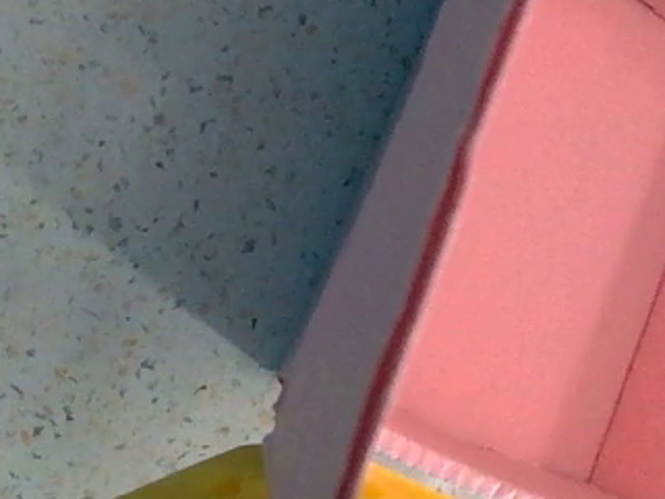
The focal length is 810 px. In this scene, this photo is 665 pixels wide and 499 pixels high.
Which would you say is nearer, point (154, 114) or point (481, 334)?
point (154, 114)

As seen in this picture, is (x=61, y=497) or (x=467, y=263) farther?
(x=467, y=263)

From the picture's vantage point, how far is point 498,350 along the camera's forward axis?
23.2cm

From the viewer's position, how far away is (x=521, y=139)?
234 millimetres

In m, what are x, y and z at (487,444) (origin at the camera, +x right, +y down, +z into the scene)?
(0.043, 0.054, 0.232)

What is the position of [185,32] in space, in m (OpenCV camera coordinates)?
(-0.039, -0.057, 0.208)

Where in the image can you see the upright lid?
[440, 177]

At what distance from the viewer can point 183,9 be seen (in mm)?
208

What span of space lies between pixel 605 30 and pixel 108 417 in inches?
7.06

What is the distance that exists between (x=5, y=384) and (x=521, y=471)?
133 mm

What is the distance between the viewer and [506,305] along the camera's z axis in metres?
0.233

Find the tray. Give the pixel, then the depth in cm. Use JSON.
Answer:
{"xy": [585, 239], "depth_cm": 24.2}

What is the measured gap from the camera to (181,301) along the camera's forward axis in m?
0.208

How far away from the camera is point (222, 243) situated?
0.693 ft

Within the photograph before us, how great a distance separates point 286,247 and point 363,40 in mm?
62

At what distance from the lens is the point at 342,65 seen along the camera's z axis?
22.2 centimetres

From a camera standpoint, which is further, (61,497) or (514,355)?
(514,355)

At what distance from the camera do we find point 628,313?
0.810 feet

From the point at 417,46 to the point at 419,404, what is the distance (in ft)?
0.328
